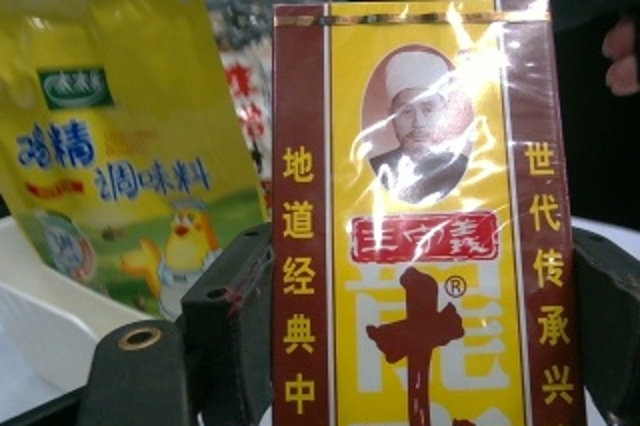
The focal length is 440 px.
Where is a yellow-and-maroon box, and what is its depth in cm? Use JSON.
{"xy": [415, 249], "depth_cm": 7.6}
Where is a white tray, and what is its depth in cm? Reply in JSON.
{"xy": [25, 309], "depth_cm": 20.0}
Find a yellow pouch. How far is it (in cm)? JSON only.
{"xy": [115, 151], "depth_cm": 22.0}
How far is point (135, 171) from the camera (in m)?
0.225
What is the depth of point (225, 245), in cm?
24.0
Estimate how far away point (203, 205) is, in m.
0.231
